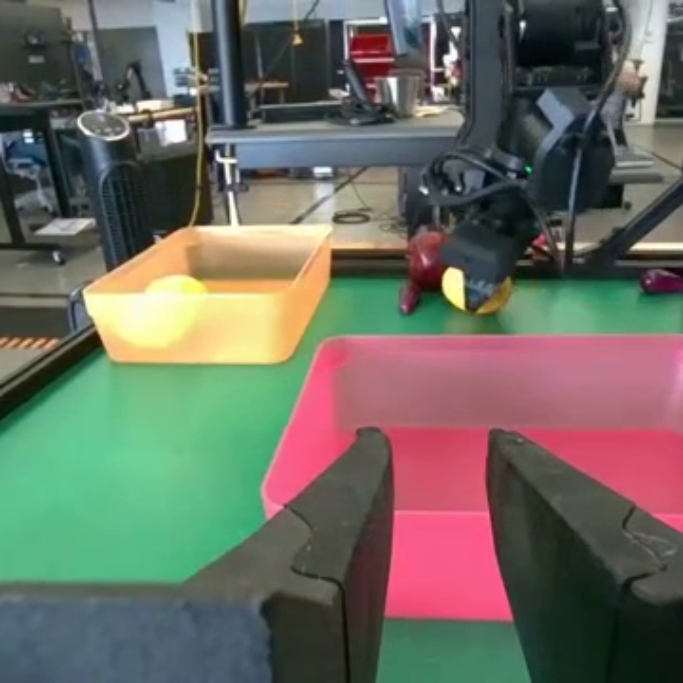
> Which way is the pink tray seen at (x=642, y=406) from the fingertips, left or right, and how far?
16.5 cm right.
> How far forward of the tool tip is the pink tray, along the tool axis?
Roughly 28.6 cm.
